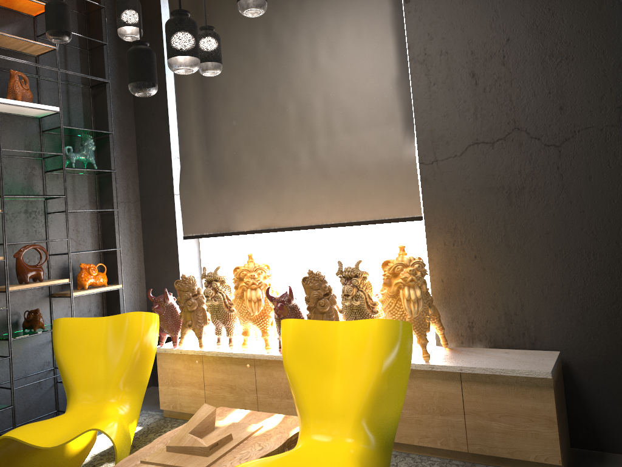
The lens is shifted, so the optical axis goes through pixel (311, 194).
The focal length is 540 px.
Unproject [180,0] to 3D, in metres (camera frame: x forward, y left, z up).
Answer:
(2.06, 0.50, 0.74)

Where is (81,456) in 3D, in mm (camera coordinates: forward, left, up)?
(3199, 1365, -1561)

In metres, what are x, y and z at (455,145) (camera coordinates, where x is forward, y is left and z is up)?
(3.27, -0.88, 0.30)

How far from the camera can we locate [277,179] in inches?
165

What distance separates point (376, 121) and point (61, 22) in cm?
205

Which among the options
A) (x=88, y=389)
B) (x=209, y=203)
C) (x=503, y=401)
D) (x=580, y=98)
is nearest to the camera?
(x=503, y=401)

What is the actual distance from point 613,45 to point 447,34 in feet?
3.90

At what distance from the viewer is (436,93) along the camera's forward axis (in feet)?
10.9

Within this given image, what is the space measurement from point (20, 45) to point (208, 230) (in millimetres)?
2048

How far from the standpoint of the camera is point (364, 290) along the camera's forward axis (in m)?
3.15

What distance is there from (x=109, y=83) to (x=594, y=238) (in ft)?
13.2

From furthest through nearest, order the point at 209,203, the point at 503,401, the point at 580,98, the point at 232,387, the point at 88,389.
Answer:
the point at 209,203 → the point at 232,387 → the point at 88,389 → the point at 580,98 → the point at 503,401

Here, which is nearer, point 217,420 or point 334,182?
point 217,420

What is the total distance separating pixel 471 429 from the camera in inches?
111

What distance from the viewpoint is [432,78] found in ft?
11.0

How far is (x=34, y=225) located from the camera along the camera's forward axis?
14.0ft

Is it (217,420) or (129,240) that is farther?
(129,240)

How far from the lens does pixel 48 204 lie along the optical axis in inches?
173

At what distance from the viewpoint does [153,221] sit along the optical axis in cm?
488

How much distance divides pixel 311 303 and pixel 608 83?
2.05 meters

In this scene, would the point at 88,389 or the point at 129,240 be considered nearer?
the point at 88,389

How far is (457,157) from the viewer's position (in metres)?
3.27

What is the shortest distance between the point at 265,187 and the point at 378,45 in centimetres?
137
